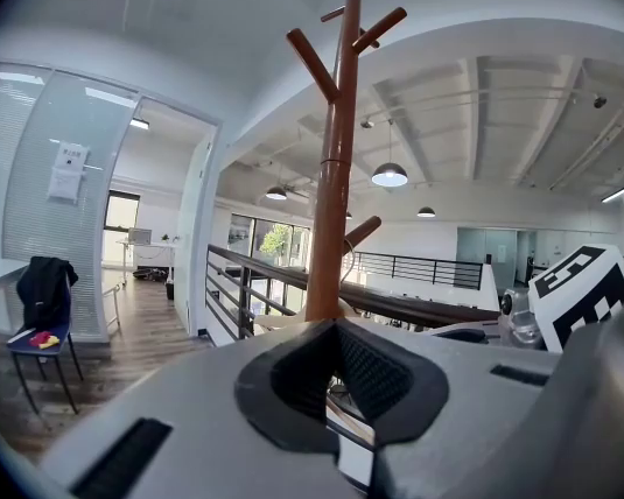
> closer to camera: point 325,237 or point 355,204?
Point 325,237
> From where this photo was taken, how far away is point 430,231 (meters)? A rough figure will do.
4.7 m
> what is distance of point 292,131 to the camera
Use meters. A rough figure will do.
3.1 m
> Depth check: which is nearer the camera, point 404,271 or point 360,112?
Point 360,112
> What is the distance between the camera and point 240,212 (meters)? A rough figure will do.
4.9 m
